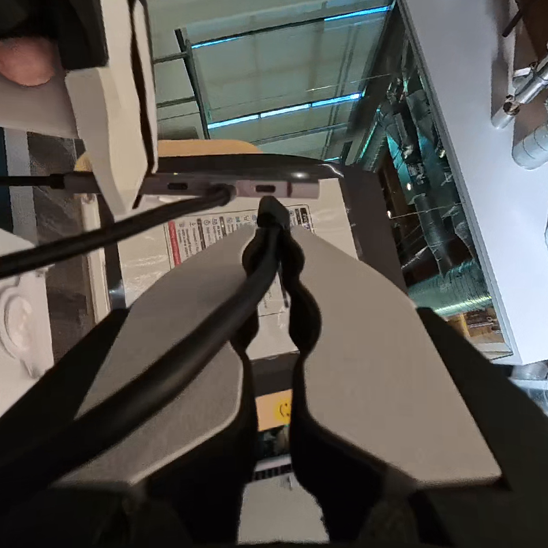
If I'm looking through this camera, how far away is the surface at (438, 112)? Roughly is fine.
Estimated at 3.03 metres.

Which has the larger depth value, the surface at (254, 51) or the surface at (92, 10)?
I'd go with the surface at (254, 51).

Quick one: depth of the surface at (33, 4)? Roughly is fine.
Somewhere near 0.15 metres.

